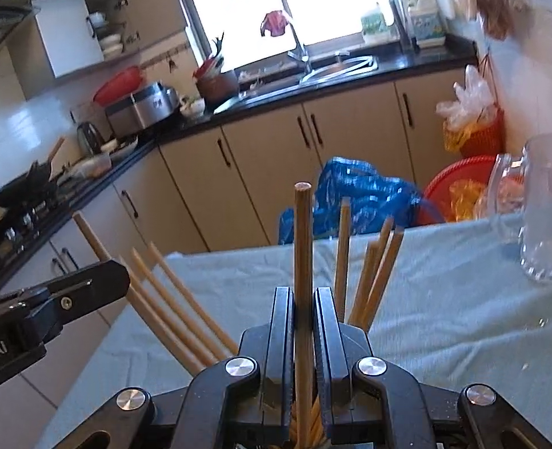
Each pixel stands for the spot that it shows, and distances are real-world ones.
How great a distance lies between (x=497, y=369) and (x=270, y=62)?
189.0 cm

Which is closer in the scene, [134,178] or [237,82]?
[134,178]

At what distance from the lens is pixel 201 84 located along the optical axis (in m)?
1.676

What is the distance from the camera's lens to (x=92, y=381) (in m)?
0.417

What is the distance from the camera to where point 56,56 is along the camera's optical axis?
1.248 meters

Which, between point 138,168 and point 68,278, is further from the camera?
point 138,168

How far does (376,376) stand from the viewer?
75 mm

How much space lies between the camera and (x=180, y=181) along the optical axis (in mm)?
1657

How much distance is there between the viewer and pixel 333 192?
88.6cm

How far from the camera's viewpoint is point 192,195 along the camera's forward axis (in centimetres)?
168.4

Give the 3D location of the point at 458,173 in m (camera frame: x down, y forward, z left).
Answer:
(-0.122, 0.776, -0.447)

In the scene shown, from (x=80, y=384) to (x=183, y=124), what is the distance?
136.4 cm

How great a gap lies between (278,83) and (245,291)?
139.6 centimetres

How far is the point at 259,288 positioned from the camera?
0.490 metres

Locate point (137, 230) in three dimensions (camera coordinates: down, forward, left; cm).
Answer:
(3.1, 139.0, 58.0)

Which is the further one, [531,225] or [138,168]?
[138,168]

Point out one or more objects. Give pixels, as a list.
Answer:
- glass mug (551, 211)
- upright chopstick (301, 234)

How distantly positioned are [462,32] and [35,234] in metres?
1.732
